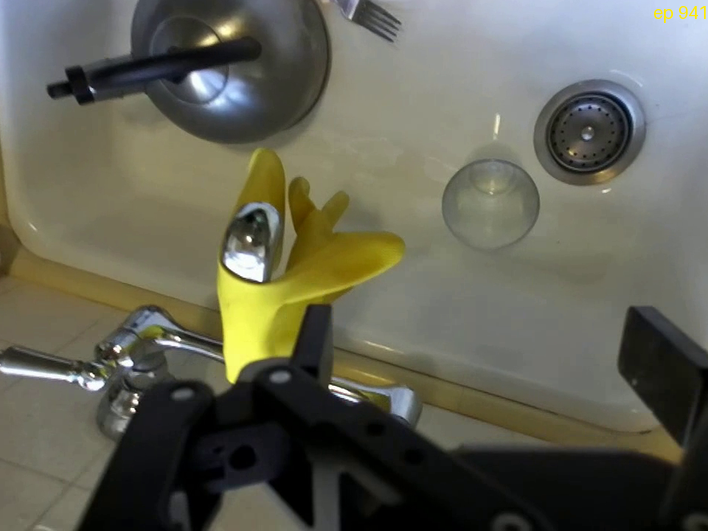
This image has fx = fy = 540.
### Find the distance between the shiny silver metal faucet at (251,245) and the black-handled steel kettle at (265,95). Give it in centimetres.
27.8 centimeters

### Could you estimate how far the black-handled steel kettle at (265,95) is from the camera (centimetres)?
54.3 centimeters

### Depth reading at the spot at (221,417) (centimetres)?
11.1 centimeters

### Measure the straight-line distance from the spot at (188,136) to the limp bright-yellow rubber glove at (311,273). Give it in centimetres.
43.1 centimeters

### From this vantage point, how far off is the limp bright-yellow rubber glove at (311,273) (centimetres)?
33.5 centimeters

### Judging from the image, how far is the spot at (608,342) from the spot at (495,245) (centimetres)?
18.0 centimeters

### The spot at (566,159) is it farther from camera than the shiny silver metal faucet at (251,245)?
yes

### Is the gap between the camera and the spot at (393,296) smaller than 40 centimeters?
no

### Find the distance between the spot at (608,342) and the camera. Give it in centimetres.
56.2 centimeters

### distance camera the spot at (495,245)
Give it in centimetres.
50.2 centimeters

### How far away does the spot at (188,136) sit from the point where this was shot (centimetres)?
68.9 centimeters

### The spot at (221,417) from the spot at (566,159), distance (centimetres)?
57.4 centimeters

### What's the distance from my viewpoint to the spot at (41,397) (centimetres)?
47.6 centimeters

